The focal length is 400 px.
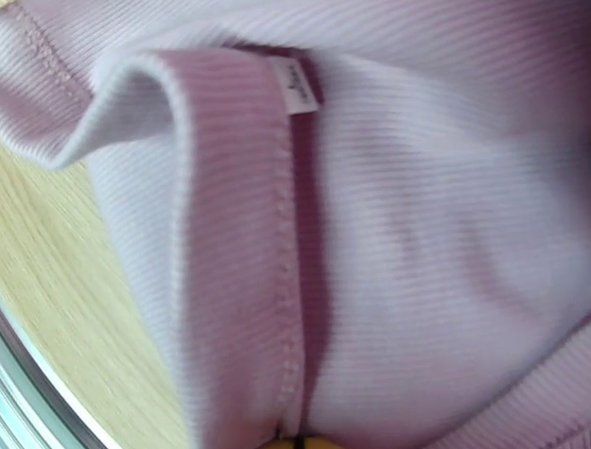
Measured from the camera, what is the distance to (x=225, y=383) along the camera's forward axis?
6.7 centimetres

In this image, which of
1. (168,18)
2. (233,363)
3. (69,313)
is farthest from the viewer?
(69,313)

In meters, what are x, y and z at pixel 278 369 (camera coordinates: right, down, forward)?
(-0.003, 0.029, 0.077)

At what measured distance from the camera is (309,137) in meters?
0.083

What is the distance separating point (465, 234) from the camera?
0.248 ft

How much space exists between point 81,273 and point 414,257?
100 millimetres

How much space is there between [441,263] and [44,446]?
0.184 meters

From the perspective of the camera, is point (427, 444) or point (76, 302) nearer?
point (427, 444)

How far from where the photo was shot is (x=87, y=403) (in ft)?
0.391

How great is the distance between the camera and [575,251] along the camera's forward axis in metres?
0.070

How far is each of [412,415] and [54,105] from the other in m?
0.133

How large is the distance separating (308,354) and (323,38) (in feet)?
0.210

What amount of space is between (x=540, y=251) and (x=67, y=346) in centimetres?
14.6

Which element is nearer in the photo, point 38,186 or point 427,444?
point 427,444

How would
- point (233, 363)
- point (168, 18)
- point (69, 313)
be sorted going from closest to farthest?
point (233, 363), point (168, 18), point (69, 313)

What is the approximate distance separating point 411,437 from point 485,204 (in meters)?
0.056

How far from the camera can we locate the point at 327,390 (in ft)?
0.270

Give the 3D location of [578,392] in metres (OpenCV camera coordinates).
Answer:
(0.067, 0.037, 0.068)

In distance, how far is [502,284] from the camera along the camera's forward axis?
7.4 cm

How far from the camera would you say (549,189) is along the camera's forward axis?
0.070 m

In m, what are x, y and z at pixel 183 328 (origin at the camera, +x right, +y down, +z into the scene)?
(-0.018, 0.016, 0.059)

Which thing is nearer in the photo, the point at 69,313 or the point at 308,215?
the point at 308,215

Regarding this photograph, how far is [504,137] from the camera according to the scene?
0.070 meters
